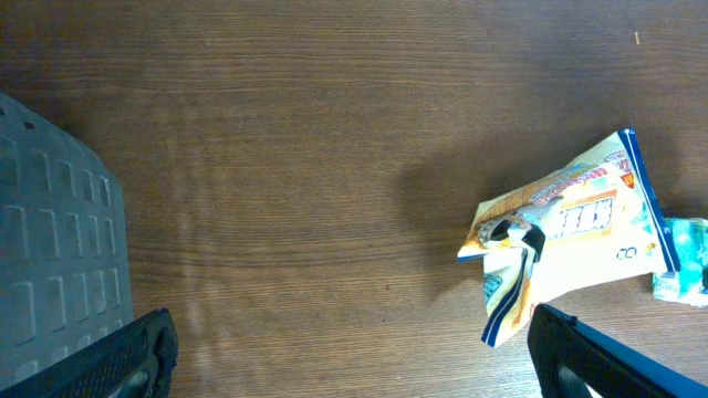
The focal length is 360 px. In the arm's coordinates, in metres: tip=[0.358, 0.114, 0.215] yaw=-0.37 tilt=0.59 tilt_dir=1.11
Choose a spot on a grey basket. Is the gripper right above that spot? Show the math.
Grey basket: at (64, 278)
Where the gripper would land: (337, 271)
Offset right in the picture ≈ -0.166 m
Offset up in the picture ≈ 0.001 m
Picture right, in the arm's axes = (cos(yaw), sin(yaw)) = (cos(-0.37), sin(-0.37)) = (0.932, -0.362)
Picture up, in the arm's axes = (-sin(yaw), cos(yaw)) = (0.362, 0.932)
Move = offset right × picture right + offset up × picture up = -0.166 × (0.932, -0.362) + 0.001 × (0.362, 0.932) = (-0.154, 0.061) m
Target = tip + move = (0.358, 0.114) + (-0.154, 0.061) = (0.204, 0.175) m
Distance to move = √((-0.154)² + 0.061²) = 0.166 m
Lined up (within 0.02 m)? 0.166 ≥ 0.02, so no
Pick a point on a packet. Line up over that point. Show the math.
Packet: at (679, 286)
Where the gripper would land: (337, 271)
Offset right in the picture ≈ 0.312 m
Offset up in the picture ≈ -0.011 m
Picture right, in the arm's axes = (cos(yaw), sin(yaw)) = (cos(-0.37), sin(-0.37)) = (0.932, -0.362)
Picture up, in the arm's axes = (-sin(yaw), cos(yaw)) = (0.362, 0.932)
Move = offset right × picture right + offset up × picture up = 0.312 × (0.932, -0.362) + (-0.011) × (0.362, 0.932) = (0.287, -0.123) m
Target = tip + move = (0.358, 0.114) + (0.287, -0.123) = (0.645, -0.009) m
Distance to move = √(0.287² + (-0.123)²) = 0.312 m
Lined up to begin with (within 0.02 m)? 0.312 ≥ 0.02, so no
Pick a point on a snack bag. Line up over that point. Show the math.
Snack bag: at (571, 233)
Where the gripper would land: (337, 271)
Offset right in the picture ≈ 0.194 m
Offset up in the picture ≈ 0.034 m
Picture right, in the arm's axes = (cos(yaw), sin(yaw)) = (cos(-0.37), sin(-0.37)) = (0.932, -0.362)
Picture up, in the arm's axes = (-sin(yaw), cos(yaw)) = (0.362, 0.932)
Move = offset right × picture right + offset up × picture up = 0.194 × (0.932, -0.362) + 0.034 × (0.362, 0.932) = (0.193, -0.039) m
Target = tip + move = (0.358, 0.114) + (0.193, -0.039) = (0.551, 0.075) m
Distance to move = √(0.193² + (-0.039)²) = 0.197 m
Lined up to begin with (within 0.02 m)? 0.197 ≥ 0.02, so no
